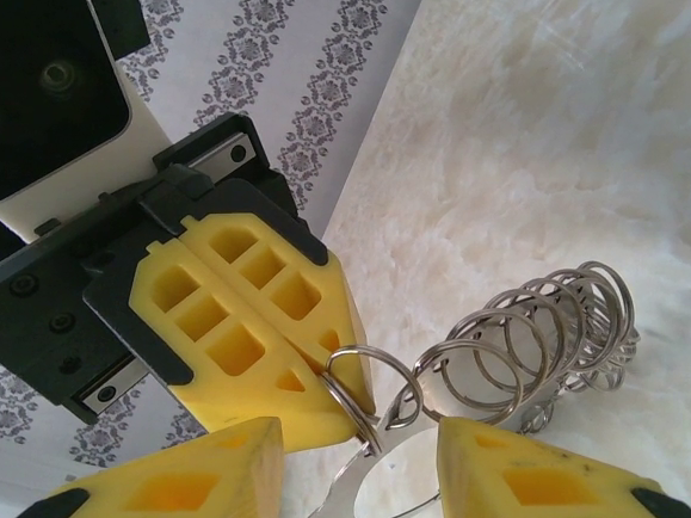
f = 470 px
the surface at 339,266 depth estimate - 120 millimetres
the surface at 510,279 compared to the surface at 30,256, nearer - The surface at 30,256
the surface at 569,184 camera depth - 264 millimetres
